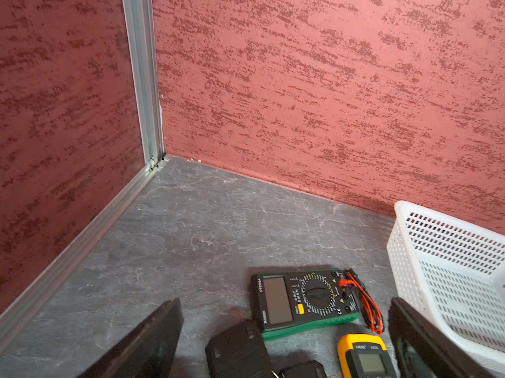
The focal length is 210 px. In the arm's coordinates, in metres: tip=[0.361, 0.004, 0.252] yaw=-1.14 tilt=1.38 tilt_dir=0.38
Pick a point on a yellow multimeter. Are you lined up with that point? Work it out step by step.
Yellow multimeter: at (364, 358)
Going straight down, the gripper lands: below the picture
Error right in the picture ~ 0.172 m
Error up in the picture ~ 0.049 m
Picture right, in the arm's axes = (cos(yaw), sin(yaw)) = (cos(-1.14), sin(-1.14)) = (0.418, -0.909)
Picture up, in the arm's axes = (-sin(yaw), cos(yaw)) = (0.909, 0.418)
Move = error right * picture right + error up * picture up = 0.172 * (0.418, -0.909) + 0.049 * (0.909, 0.418) = (0.116, -0.136) m
Target = tip + move = (0.361, 0.004) + (0.116, -0.136) = (0.477, -0.132) m
Distance to move = sqrt(0.116**2 + (-0.136)**2) = 0.179 m
Lined up (within 0.02 m)? 0.179 >= 0.02, so no
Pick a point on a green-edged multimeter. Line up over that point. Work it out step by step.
Green-edged multimeter: at (299, 301)
Going straight down, the gripper lands: below the picture
Error right in the picture ~ 0.085 m
Error up in the picture ~ 0.112 m
Picture right, in the arm's axes = (cos(yaw), sin(yaw)) = (cos(-1.14), sin(-1.14)) = (0.418, -0.909)
Picture up, in the arm's axes = (-sin(yaw), cos(yaw)) = (0.909, 0.418)
Move = error right * picture right + error up * picture up = 0.085 * (0.418, -0.909) + 0.112 * (0.909, 0.418) = (0.137, -0.030) m
Target = tip + move = (0.361, 0.004) + (0.137, -0.030) = (0.498, -0.026) m
Distance to move = sqrt(0.137**2 + (-0.030)**2) = 0.140 m
Lined up already (within 0.02 m)? 0.140 >= 0.02, so no
